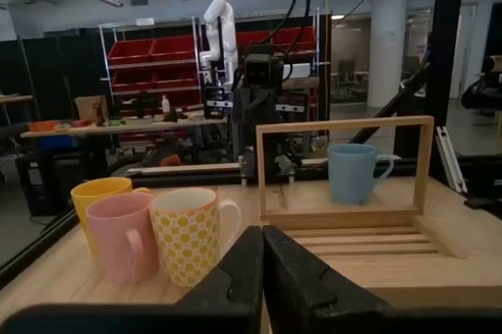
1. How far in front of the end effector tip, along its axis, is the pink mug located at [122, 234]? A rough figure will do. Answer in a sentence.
In the gripper's forward direction, the gap from the tips to the pink mug located at [122, 234] measures 10 inches.
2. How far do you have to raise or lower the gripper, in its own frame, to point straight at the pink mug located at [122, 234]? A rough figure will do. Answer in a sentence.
The up/down move of the end effector in its own frame that lines it up with the pink mug located at [122, 234] is 5 inches down.
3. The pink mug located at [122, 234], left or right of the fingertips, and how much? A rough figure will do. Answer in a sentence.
The off-center distance of the pink mug located at [122, 234] from the gripper centerline is 6 inches left.
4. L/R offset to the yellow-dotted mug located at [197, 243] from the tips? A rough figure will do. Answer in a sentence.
To line the gripper up with the yellow-dotted mug located at [197, 243], it needs to move 2 inches left.
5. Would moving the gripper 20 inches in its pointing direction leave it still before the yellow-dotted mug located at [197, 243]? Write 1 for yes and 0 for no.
0
